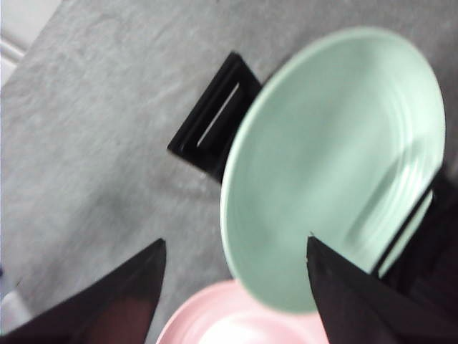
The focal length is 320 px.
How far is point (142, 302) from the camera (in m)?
0.098
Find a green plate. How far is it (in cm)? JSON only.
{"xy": [338, 150], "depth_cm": 24.0}
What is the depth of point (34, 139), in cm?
53.5
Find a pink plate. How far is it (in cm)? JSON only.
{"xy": [222, 314], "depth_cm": 32.9}
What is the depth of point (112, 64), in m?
0.507
